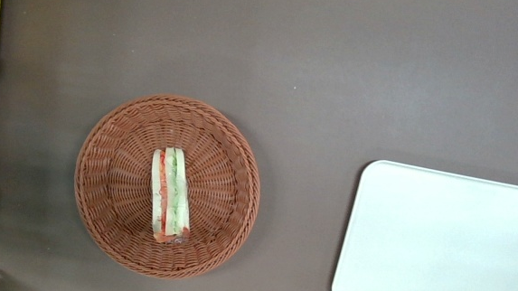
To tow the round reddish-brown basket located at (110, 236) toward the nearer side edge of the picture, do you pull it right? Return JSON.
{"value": "no"}
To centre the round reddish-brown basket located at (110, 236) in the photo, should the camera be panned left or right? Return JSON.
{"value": "left"}
